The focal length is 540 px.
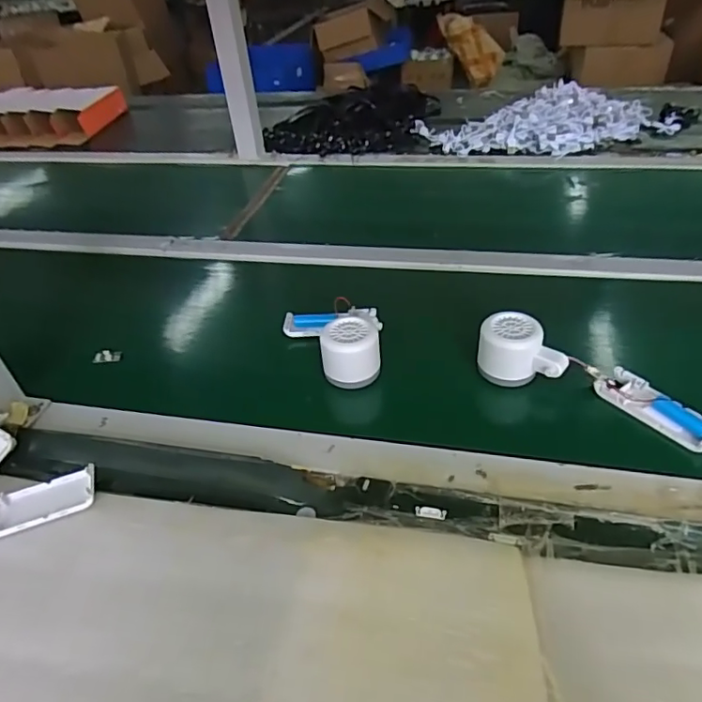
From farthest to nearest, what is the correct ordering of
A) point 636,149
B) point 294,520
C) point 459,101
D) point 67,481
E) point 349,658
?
point 459,101
point 636,149
point 67,481
point 294,520
point 349,658

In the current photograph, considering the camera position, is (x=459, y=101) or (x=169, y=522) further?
(x=459, y=101)

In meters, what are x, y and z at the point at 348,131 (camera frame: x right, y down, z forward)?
(-0.005, -0.435, 1.077)

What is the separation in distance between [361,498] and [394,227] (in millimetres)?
635

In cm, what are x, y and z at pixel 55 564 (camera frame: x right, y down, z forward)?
(-22.2, 16.0, 40.7)

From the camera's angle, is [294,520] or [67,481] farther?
[67,481]

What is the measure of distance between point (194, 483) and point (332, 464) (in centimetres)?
12.2

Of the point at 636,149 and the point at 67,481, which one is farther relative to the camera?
the point at 636,149

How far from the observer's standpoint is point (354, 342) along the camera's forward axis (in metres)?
0.534

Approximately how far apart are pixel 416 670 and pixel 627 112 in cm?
105.7

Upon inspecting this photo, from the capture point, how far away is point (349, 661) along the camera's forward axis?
0.338 metres

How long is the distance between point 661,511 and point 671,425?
3.79 inches

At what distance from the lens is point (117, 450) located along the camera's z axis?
1.612 feet

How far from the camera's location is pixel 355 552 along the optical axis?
1.286 ft

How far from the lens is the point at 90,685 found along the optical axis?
33.9 centimetres

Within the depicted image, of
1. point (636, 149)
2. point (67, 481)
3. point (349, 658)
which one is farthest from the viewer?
point (636, 149)

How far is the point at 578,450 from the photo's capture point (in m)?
0.527

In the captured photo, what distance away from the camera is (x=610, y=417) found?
50.3 centimetres

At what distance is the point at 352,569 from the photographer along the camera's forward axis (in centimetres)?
38.1

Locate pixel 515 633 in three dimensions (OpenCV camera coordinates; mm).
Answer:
(105, 180, 347)

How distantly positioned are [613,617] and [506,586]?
6.8cm

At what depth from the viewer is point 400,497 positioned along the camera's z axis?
438 millimetres

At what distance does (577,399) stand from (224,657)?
37.4cm
